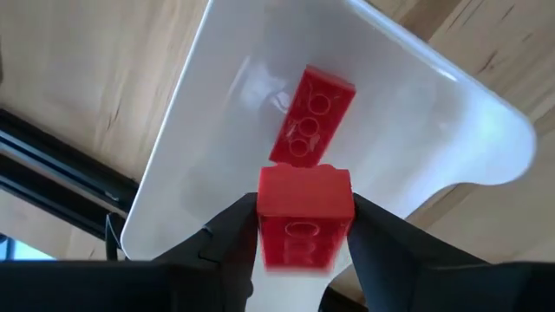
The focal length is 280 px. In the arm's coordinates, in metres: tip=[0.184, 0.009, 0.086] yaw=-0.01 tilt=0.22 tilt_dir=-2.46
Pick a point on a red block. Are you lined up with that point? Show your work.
Red block: at (305, 204)
Spot straight below the gripper: (305, 207)
Gap right in the picture ≈ 0.001 m
Gap up in the picture ≈ 0.012 m
Picture right, in the arm's axes = (cos(yaw), sin(yaw)) = (cos(-0.01), sin(-0.01)) = (1.000, -0.010)
Picture up, in the arm's axes = (-sin(yaw), cos(yaw)) = (0.010, 1.000)
Move = gap right * picture right + gap up * picture up = 0.001 * (1.000, -0.010) + 0.012 * (0.010, 1.000) = (0.001, 0.012) m
Goal = tip + move = (0.184, 0.009) + (0.001, 0.012) = (0.185, 0.021) m
Distance to move = sqrt(0.001^2 + 0.012^2) = 0.012 m
Lined up (within 0.02 m)? 0.012 < 0.02, so yes
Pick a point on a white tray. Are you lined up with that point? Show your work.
White tray: at (432, 134)
Spot straight below the gripper: (305, 207)
Gap right in the picture ≈ 0.075 m
Gap up in the picture ≈ -0.005 m (measured in the arm's xy plane; from this camera angle, the point appears above the landing spot)
Picture right, in the arm's axes = (cos(yaw), sin(yaw)) = (cos(-0.01), sin(-0.01)) = (1.000, -0.010)
Picture up, in the arm's axes = (-sin(yaw), cos(yaw)) = (0.010, 1.000)
Move = gap right * picture right + gap up * picture up = 0.075 * (1.000, -0.010) + (-0.005) * (0.010, 1.000) = (0.075, -0.006) m
Goal = tip + move = (0.184, 0.009) + (0.075, -0.006) = (0.259, 0.003) m
Distance to move = sqrt(0.075^2 + (-0.006)^2) = 0.075 m
Lined up (within 0.02 m)? 0.075 >= 0.02, so no
